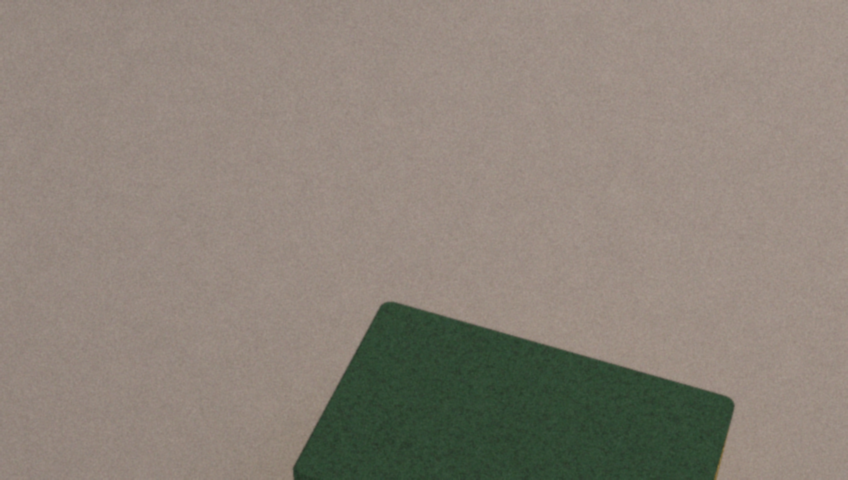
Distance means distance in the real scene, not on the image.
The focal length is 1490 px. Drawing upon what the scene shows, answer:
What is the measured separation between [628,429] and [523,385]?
0.092 ft

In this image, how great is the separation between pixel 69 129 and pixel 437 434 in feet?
0.66

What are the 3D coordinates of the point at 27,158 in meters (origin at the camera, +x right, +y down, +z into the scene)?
(-0.128, -0.026, 0.483)

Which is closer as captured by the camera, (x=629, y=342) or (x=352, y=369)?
(x=352, y=369)

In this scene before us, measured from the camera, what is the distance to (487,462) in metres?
0.35

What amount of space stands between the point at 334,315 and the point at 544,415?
9.4 cm

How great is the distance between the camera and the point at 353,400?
0.36m

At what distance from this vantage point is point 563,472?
1.149ft

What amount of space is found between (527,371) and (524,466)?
0.03 metres

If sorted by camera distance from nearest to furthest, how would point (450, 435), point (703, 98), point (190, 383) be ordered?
point (450, 435)
point (190, 383)
point (703, 98)

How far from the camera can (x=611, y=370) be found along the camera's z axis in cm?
37.3

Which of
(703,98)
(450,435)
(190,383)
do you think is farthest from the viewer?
(703,98)

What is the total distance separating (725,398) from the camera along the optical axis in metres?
0.37

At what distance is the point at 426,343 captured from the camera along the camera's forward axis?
37.8cm

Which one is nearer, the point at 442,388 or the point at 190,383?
the point at 442,388

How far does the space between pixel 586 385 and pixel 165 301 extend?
0.14 m

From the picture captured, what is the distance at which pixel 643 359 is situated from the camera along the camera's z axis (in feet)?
1.40

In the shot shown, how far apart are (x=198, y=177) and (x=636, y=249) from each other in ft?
0.46

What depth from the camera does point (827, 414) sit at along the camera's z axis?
1.351ft

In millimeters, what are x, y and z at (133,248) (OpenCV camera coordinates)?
(-88, 3, 454)

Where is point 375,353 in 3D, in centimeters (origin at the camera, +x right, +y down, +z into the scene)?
(-1.2, 2.9, 37.6)

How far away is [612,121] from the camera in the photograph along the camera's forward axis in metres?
0.50

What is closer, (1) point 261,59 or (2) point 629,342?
(2) point 629,342
